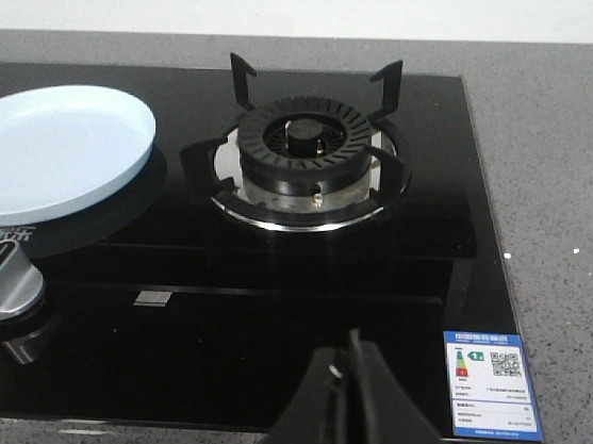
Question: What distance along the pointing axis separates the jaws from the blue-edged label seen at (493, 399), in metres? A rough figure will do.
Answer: About 0.14 metres, forward only.

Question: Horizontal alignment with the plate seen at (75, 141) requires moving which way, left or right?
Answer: From what I can see, left.

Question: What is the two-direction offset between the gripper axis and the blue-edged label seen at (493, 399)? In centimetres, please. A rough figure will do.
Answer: Go 8 centimetres right and 11 centimetres down.

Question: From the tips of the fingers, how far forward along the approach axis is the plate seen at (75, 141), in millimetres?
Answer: Approx. 371 millimetres.

